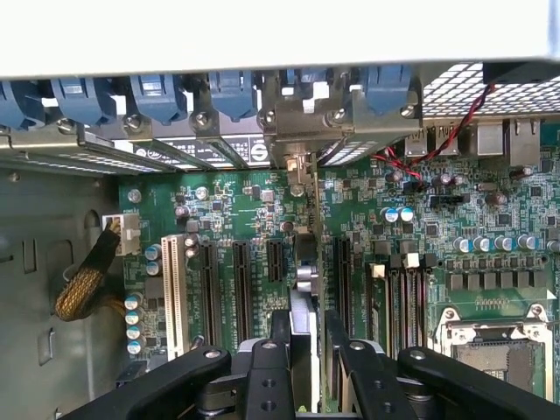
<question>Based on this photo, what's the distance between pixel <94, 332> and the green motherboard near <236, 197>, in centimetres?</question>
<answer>11.1 centimetres.</answer>
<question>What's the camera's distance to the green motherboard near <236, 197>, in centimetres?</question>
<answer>21.2 centimetres.</answer>
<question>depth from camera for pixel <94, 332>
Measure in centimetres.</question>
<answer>19.2 centimetres.</answer>
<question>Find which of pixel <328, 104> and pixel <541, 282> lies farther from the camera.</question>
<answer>Pixel <541, 282>.</answer>
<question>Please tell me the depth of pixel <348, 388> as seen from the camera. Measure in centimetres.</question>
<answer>9.1 centimetres.</answer>
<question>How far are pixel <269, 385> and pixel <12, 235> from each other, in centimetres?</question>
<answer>12.1 centimetres.</answer>
